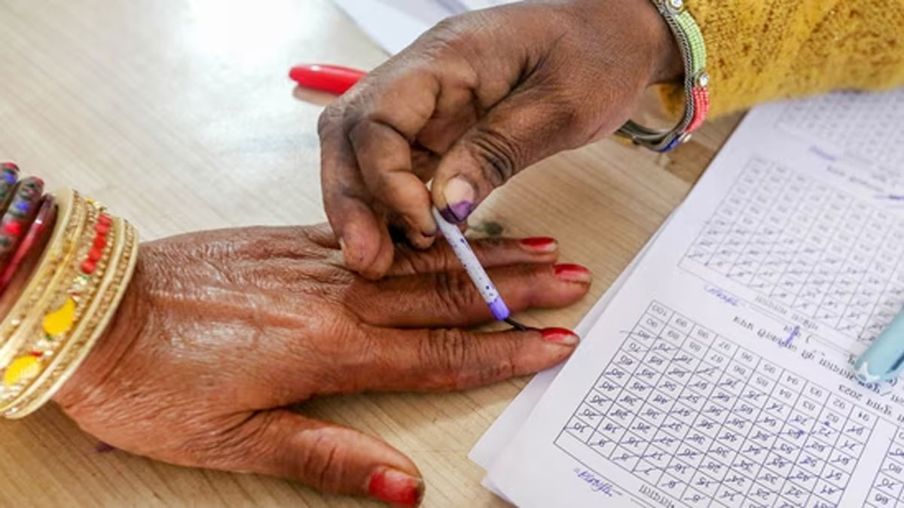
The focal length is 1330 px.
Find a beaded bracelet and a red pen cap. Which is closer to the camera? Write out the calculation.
Beaded bracelet: at (87, 328), depth ≈ 39.1 cm
Red pen cap: at (325, 77), depth ≈ 52.9 cm
Comparison: 39.1 < 52.9
Closer: beaded bracelet
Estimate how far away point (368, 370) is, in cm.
42.5
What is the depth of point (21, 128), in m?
0.506
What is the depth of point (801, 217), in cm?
48.1
